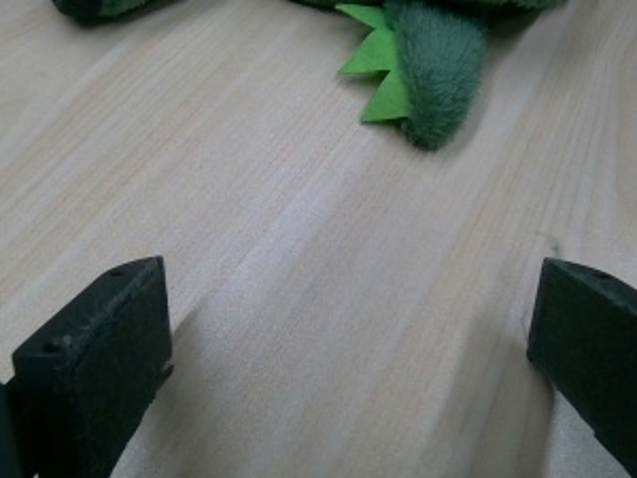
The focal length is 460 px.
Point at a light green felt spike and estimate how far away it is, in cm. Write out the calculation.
Position in the image: (389, 103)
Edge pixels: (385, 77), (385, 120)
Span in pixels = 120 − 77 = 43 px
Real span ≈ 1.2 cm
Depth = focal length × real span ÷ span in pixels = 460 × 1.2 ÷ 43 = 12.8 cm
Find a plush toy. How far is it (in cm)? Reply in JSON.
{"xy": [423, 47], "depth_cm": 12.7}
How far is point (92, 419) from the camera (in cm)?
6.1
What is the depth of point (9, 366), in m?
0.10
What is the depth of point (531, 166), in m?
0.13
